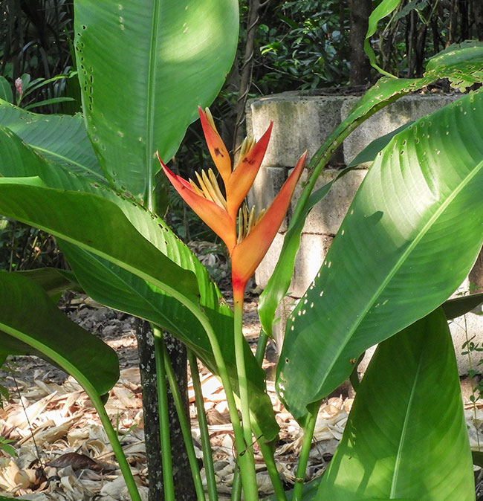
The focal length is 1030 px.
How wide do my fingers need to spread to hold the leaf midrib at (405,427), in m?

0.004m

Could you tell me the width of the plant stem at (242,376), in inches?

0.3in

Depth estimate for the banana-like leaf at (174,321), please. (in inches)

43.1in

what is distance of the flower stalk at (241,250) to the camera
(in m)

0.982m

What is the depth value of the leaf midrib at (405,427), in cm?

108.6cm

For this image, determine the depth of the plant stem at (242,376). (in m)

1.021m

